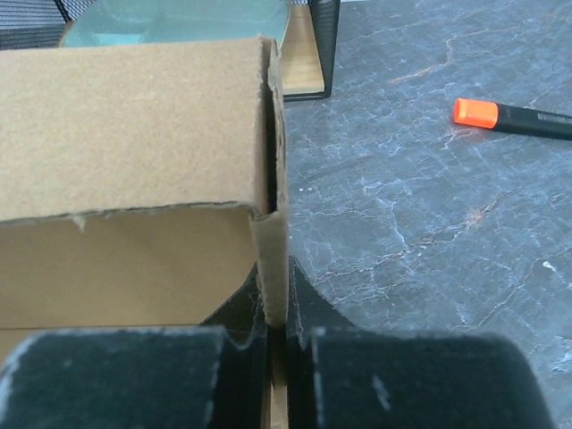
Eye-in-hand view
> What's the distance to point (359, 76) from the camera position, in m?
Looks like 0.359 m.
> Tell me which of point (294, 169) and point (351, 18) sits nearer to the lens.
Looks like point (294, 169).
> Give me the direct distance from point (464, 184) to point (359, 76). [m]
Approximately 0.157 m.
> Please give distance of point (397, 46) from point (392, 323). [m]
It comes to 0.311 m.
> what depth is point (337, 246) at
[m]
Estimated at 0.255 m.
